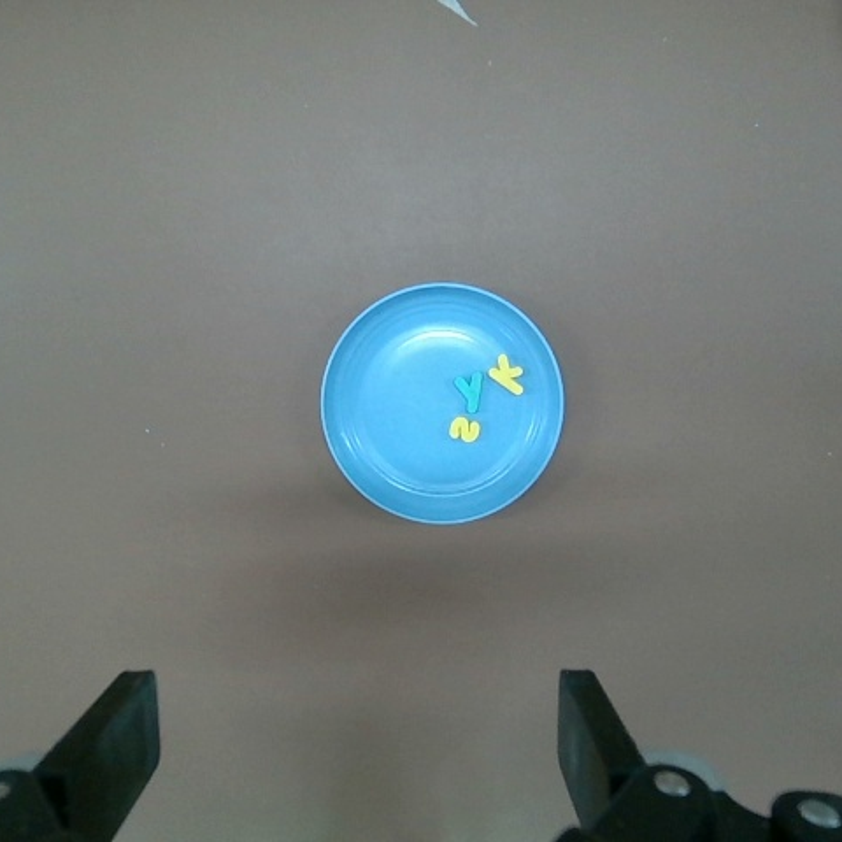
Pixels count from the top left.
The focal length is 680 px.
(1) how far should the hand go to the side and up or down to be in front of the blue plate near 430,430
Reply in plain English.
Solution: The alignment correction needed for the blue plate near 430,430 in the end effector's frame is 0.032 metres to the right and 0.025 metres up.
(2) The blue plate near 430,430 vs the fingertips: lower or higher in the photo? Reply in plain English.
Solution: The blue plate near 430,430 is higher in the photo.
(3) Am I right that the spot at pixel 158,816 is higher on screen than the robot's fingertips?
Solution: No.
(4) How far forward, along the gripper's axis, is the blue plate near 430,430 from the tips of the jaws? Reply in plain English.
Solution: Along the tool axis, the blue plate near 430,430 sits beyond the tool tip by 0.413 metres.
